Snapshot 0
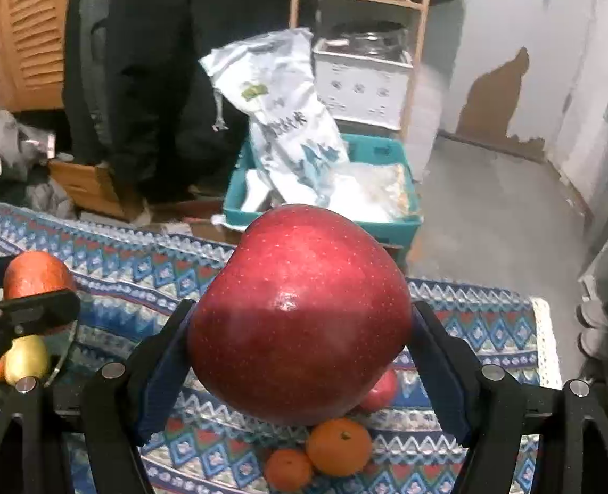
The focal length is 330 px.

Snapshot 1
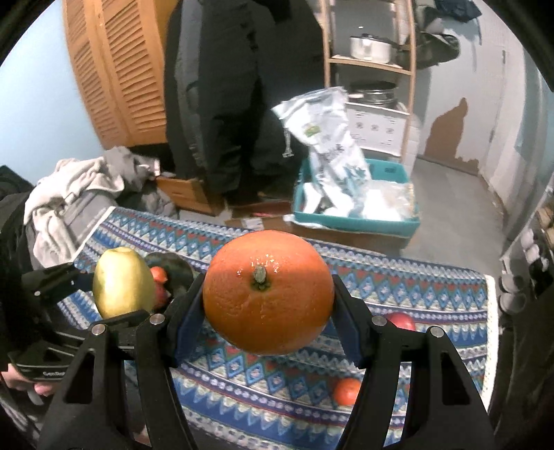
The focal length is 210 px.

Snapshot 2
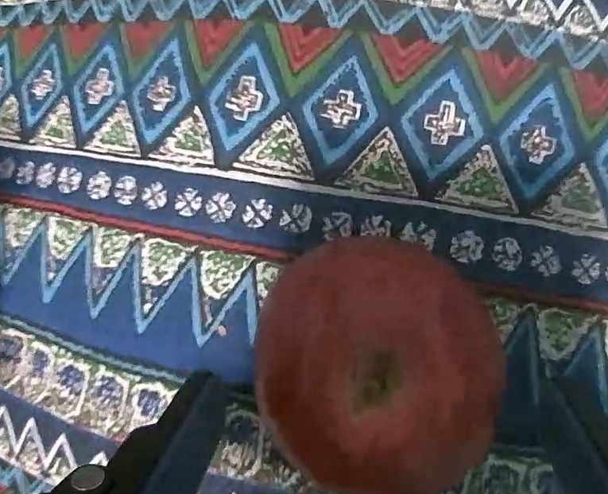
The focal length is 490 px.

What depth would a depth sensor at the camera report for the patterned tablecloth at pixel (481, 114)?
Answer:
about 0.16 m
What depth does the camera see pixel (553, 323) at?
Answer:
about 0.15 m
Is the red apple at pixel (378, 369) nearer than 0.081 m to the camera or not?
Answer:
no
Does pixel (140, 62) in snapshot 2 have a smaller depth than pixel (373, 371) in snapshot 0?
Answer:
no
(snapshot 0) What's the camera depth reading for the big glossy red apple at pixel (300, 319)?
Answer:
about 0.09 m
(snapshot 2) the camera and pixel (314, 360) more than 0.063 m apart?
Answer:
yes
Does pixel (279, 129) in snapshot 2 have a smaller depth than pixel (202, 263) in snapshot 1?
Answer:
yes
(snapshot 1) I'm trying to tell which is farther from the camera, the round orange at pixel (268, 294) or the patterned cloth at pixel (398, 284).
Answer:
the patterned cloth
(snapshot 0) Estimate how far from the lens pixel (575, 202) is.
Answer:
about 1.21 m
